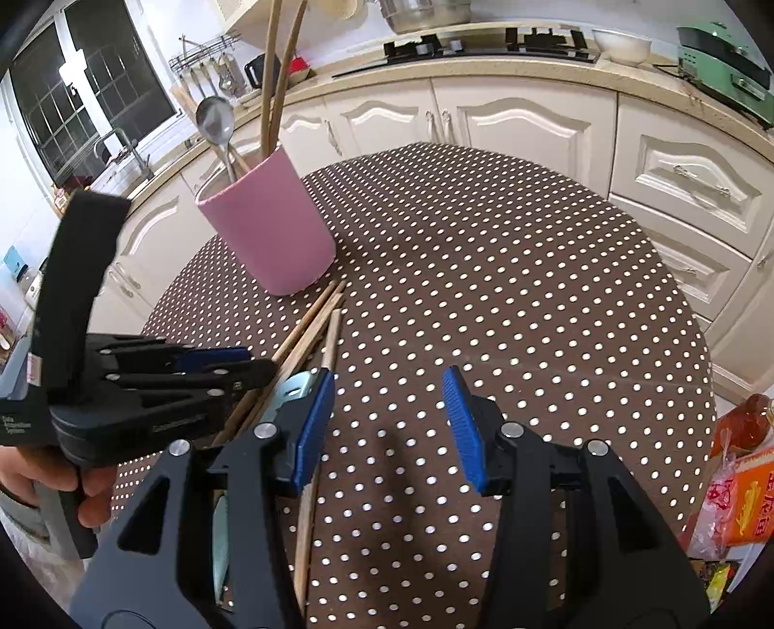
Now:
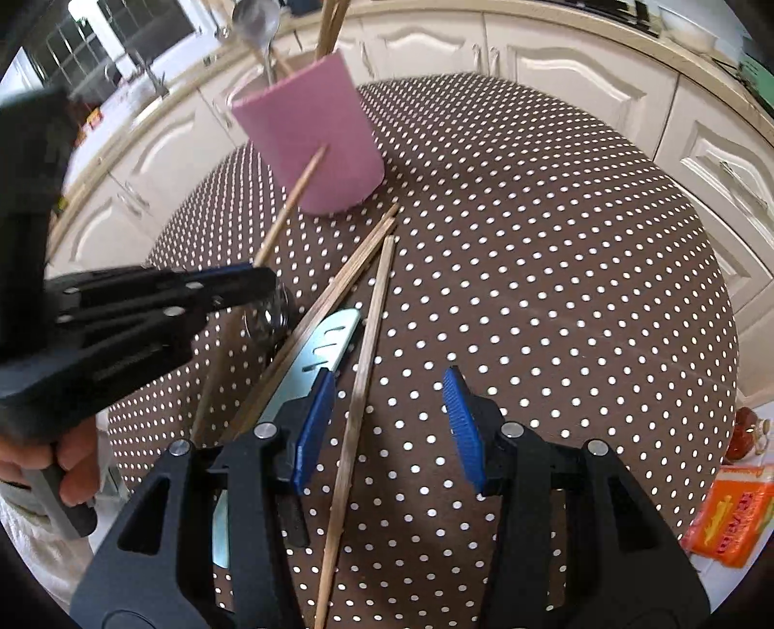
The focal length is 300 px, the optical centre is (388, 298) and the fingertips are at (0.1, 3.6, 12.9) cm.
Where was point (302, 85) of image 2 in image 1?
[254, 182]
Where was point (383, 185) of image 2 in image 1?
[335, 263]
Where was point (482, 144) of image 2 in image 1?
[421, 214]
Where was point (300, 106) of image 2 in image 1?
[255, 200]
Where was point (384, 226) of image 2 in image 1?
[333, 300]
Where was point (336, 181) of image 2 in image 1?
[292, 264]
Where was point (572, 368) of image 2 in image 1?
[539, 407]
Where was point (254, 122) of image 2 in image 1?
[218, 217]
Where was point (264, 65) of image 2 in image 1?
[225, 163]
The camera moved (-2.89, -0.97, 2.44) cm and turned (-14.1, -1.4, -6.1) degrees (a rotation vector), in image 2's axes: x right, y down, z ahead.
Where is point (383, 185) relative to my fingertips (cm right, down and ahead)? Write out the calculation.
Same point in image 1: (335, 263)
Lens distortion: small
With the camera's turn undone = (335, 263) rotated by (14.1, 1.4, 6.1) degrees = (348, 179)
Parallax in x = 348 − 383 = -35 px
Pixels from centre = 348 − 388 = -40 px
Depth = (focal length × move right − pixels from centre × move ahead) / parallax = (300 × (-2.89) − (-40) × 2.44) / (-35) = (-867 − (-97.6)) / (-35) = -769.4 / (-35) = 22.0 cm
Right of the camera ≈ -0.4 cm
Down from the camera ≈ -8.8 cm
Offset = (right, down, depth) − fingertips = (-0.4, -8.8, 22.0) − (0.1, 3.6, 12.9) = (-0.5, -12.4, 9.1) cm
Between the fingers? no
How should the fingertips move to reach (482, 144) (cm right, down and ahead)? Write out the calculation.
Same point in image 1: (421, 214)
Lens distortion: too large to triangulate
Estimated depth ≈ 21.5 cm
Right of the camera ≈ 7.7 cm
Down from the camera ≈ -12.8 cm
Offset = (right, down, depth) − fingertips = (7.7, -12.8, 21.5) − (0.1, 3.6, 12.9) = (7.6, -16.4, 8.6) cm
Between the fingers? no
